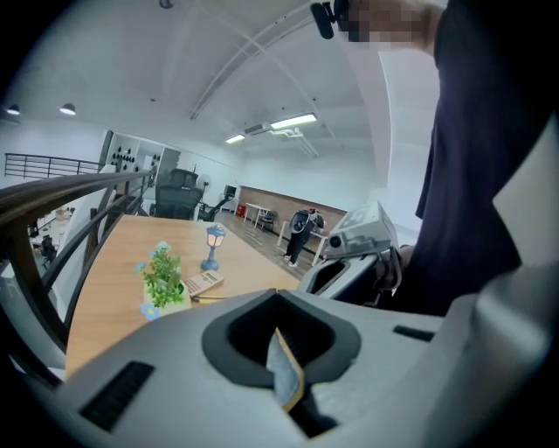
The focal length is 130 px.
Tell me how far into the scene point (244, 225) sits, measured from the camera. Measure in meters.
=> 4.514 meters
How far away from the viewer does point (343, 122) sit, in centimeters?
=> 238.5 centimeters
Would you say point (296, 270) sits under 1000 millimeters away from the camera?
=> no
